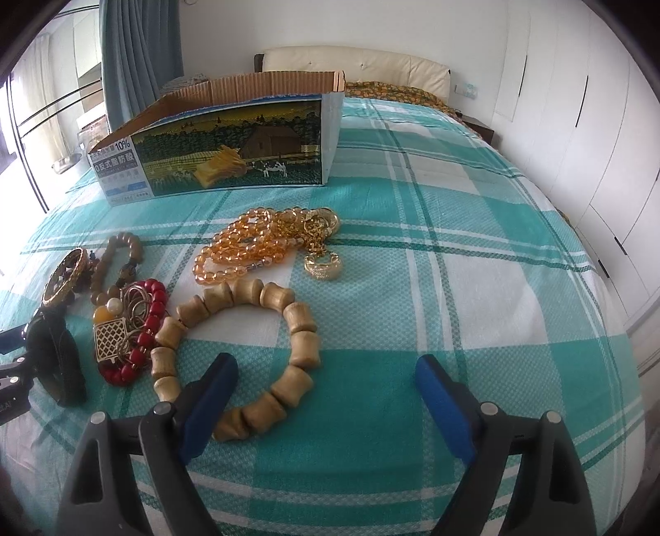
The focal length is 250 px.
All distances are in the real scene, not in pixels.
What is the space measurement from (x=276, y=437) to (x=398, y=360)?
6.8 centimetres

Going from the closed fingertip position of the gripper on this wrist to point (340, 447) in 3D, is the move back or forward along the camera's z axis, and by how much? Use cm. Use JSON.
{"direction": "back", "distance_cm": 3.6}

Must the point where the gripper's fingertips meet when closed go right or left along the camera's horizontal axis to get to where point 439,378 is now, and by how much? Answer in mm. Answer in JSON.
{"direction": "right", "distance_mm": 45}

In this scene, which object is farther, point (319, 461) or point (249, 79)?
point (249, 79)

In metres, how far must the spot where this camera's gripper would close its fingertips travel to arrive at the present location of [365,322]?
0.026

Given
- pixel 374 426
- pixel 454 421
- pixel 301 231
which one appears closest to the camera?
pixel 454 421

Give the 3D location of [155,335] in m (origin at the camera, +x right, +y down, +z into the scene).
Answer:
(-0.093, 0.027, 0.114)

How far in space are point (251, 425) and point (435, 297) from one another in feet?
0.399

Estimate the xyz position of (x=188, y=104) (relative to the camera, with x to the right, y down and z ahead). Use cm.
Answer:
(-22.1, -29.1, 28.7)

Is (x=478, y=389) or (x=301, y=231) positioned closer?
(x=478, y=389)

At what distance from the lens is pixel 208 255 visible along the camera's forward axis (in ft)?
0.507

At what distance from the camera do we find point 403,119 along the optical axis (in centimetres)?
39.4

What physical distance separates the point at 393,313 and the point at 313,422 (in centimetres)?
7.2

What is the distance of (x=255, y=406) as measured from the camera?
0.094 m

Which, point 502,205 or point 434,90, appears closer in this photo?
point 502,205

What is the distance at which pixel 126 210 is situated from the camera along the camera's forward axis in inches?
8.35

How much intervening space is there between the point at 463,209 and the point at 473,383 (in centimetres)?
16.4

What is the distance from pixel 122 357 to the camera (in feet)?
0.334

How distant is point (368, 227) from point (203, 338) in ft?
0.439

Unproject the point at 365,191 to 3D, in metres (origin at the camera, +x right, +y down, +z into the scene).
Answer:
(0.036, -0.084, 0.214)

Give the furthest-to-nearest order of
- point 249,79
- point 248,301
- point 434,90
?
point 434,90 > point 249,79 > point 248,301

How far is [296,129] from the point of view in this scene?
0.568 ft

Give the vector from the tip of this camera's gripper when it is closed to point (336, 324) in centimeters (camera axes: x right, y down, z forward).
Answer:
(0.5, -1.6, 0.3)

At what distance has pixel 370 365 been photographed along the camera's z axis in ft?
0.387

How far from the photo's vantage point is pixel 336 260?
0.153 m

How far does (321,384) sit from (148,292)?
0.406 feet

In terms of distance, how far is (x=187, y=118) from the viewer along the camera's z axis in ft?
0.509
